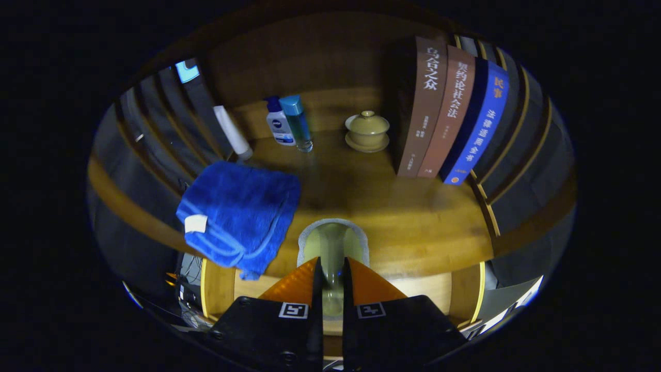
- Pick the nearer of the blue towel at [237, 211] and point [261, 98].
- the blue towel at [237, 211]
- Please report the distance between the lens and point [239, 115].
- roughly 32.3 centimetres
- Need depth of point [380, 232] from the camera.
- roughly 22.6 centimetres
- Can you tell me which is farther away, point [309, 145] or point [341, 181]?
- point [309, 145]
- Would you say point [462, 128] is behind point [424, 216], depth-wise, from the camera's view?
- nope
